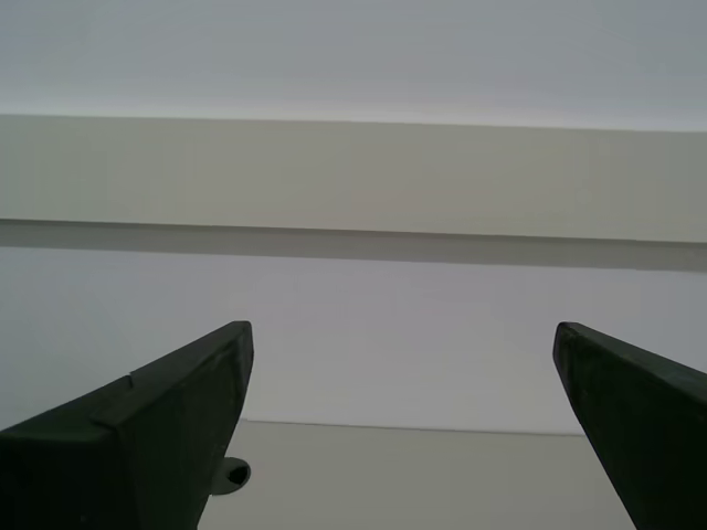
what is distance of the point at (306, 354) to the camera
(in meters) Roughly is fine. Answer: around 0.58 meters
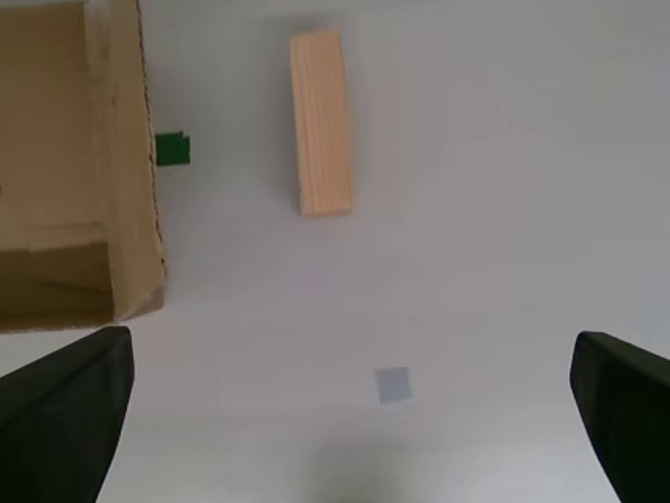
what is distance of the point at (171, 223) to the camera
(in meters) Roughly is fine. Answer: around 0.47 meters
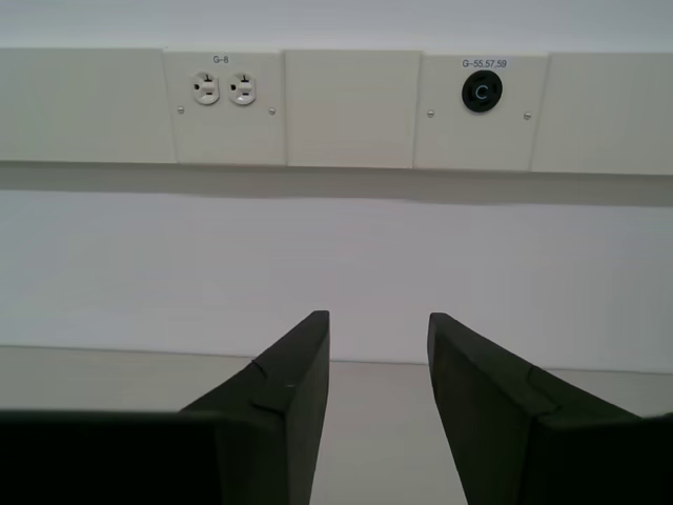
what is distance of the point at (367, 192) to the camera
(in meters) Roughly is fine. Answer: around 0.52 meters
